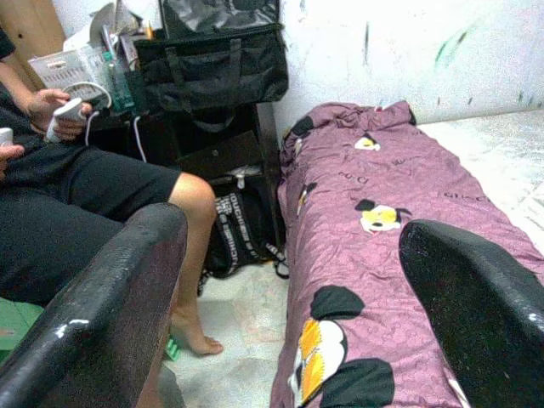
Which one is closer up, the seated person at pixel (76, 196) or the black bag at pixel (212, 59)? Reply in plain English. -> Between the seated person at pixel (76, 196) and the black bag at pixel (212, 59), the one that comes first in depth is the seated person.
